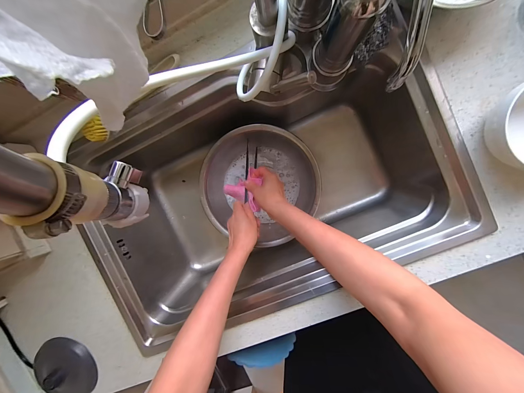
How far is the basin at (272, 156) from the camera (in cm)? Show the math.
Opposite edges: (260, 124), (260, 248)
Physical size ≈ 30.9 cm
Size in pixels = 248 − 124 = 124 px
Focal length ≈ 220 px
Distance = focal length × physical size / size in pixels = 220 × 30.9 / 124 = 54.8 cm
